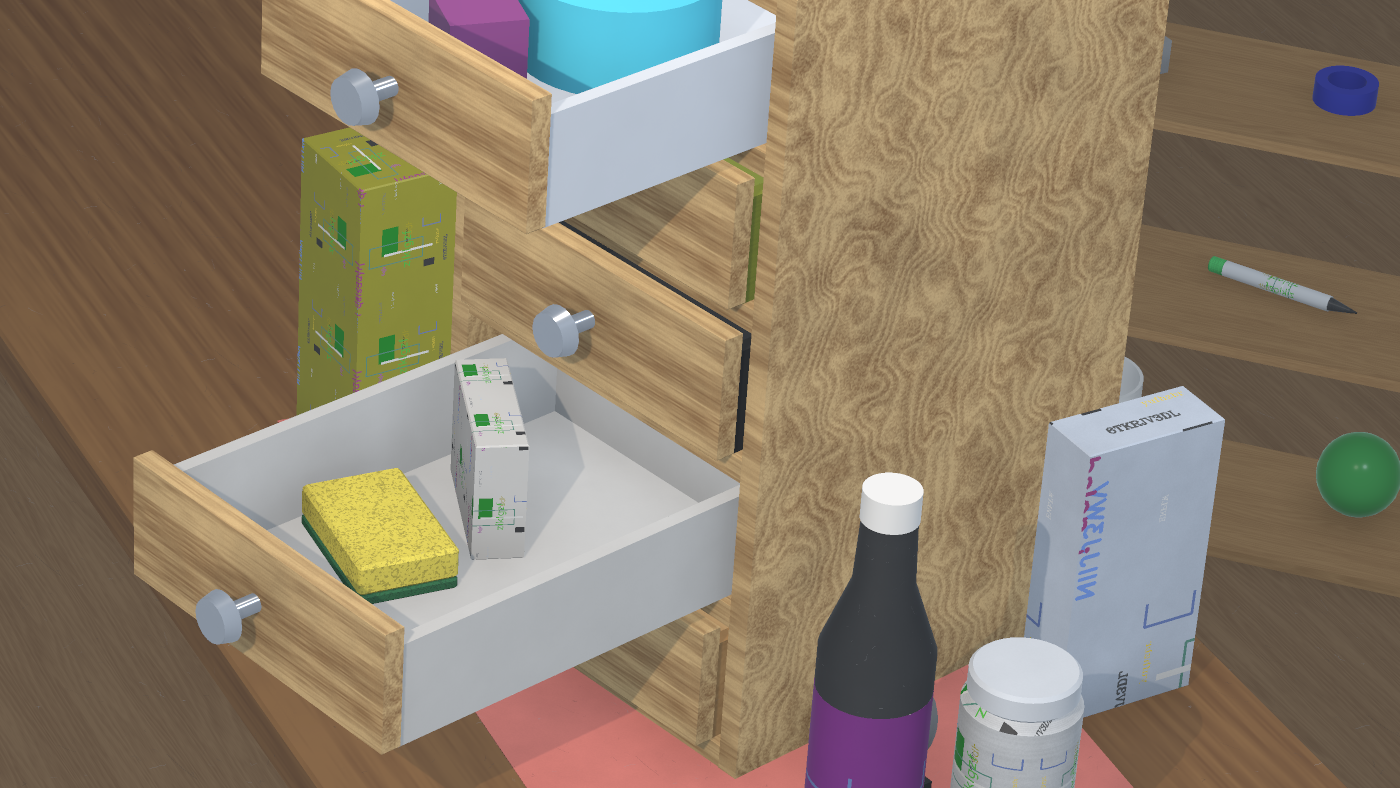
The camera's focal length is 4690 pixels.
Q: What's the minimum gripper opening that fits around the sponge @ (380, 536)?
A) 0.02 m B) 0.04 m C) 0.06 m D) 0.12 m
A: C
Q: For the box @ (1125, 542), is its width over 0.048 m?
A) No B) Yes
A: B
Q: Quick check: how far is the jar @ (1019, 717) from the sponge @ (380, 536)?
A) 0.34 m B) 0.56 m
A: A
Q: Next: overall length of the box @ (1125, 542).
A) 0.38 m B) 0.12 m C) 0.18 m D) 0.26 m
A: C
